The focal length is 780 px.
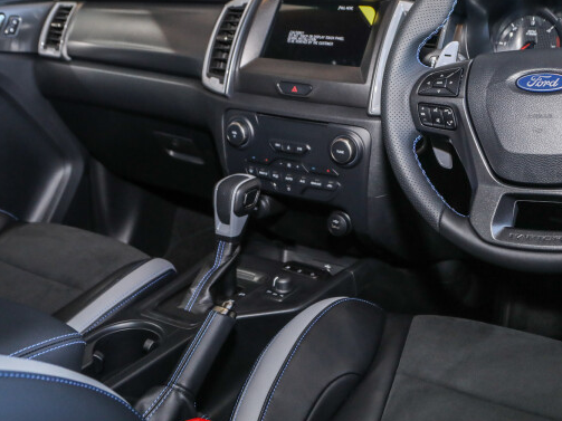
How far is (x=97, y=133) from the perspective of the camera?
2550mm

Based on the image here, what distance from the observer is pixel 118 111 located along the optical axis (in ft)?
7.81

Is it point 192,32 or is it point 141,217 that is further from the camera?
point 141,217

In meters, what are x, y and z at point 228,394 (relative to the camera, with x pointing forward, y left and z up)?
(1.79, 0.12, -0.42)

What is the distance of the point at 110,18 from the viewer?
231 cm

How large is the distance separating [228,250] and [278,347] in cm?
55

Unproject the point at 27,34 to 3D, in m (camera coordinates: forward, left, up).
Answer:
(2.48, 0.80, 0.56)

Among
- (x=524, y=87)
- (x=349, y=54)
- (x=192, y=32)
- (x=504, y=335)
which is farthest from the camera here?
(x=192, y=32)

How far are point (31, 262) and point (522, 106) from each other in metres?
1.35

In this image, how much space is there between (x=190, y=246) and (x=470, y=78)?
1.65 meters

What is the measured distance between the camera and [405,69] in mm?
1348

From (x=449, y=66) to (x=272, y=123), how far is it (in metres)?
0.59

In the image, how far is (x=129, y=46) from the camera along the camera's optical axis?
7.33 feet

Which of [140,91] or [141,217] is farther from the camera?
[141,217]

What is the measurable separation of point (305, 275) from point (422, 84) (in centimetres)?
81

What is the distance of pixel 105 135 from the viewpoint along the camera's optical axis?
2.53m

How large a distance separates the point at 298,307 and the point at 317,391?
618mm

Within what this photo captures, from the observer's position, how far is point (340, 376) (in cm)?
131

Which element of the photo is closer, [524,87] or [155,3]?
[524,87]

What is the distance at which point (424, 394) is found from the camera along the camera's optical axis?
52.5 inches

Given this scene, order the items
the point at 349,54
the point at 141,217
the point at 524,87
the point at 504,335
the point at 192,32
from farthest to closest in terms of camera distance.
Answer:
the point at 141,217 → the point at 192,32 → the point at 349,54 → the point at 504,335 → the point at 524,87

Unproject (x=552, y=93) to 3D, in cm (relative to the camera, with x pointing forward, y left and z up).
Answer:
(120, -43, 19)

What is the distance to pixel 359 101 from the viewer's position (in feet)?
5.53
